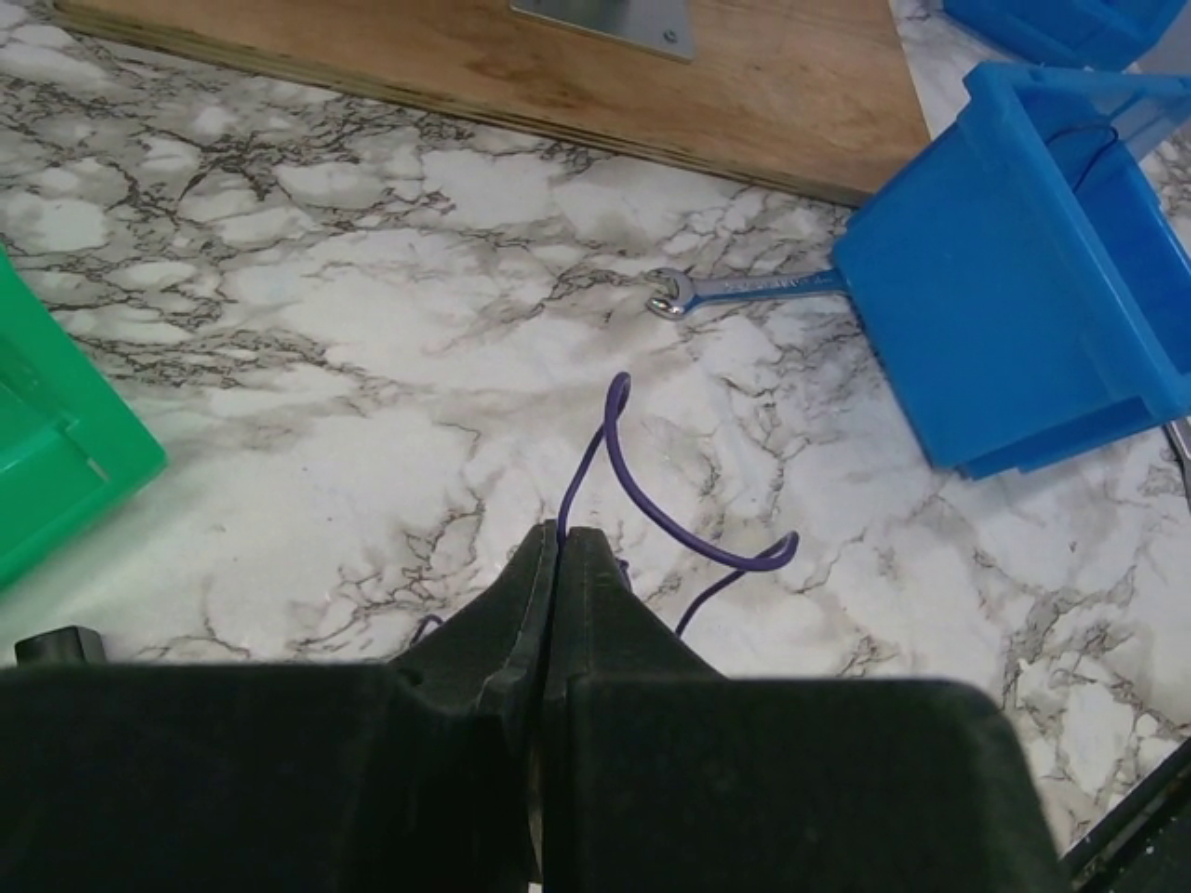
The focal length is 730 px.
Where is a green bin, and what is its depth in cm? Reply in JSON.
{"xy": [77, 451], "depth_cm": 18.5}
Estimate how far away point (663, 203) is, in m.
0.355
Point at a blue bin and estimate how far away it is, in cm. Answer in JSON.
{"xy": [1015, 268], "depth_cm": 29.5}
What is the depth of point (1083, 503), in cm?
39.7
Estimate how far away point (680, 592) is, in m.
0.283
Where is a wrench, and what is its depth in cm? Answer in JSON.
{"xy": [683, 293], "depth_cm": 33.2}
